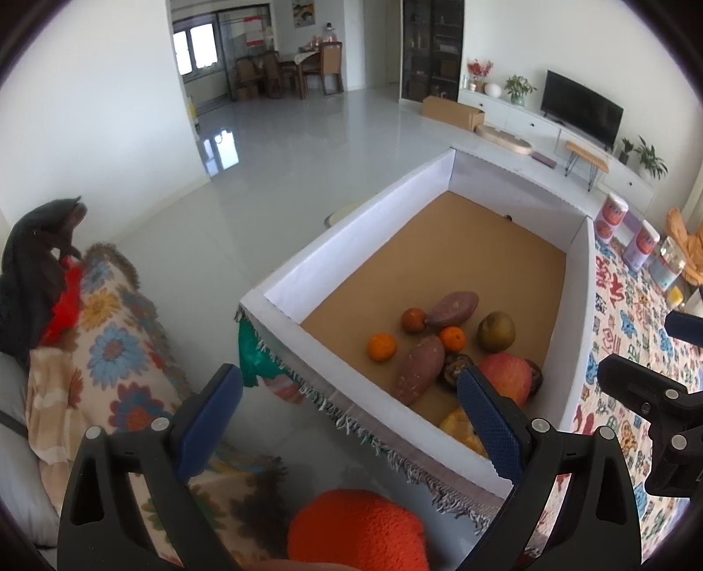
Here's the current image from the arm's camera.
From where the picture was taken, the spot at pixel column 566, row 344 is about 237 mm away.
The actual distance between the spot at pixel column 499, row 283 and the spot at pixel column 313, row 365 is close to 313 mm.
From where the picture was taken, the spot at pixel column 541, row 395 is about 232 mm away.
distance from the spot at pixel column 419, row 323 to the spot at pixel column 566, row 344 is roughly 188 mm
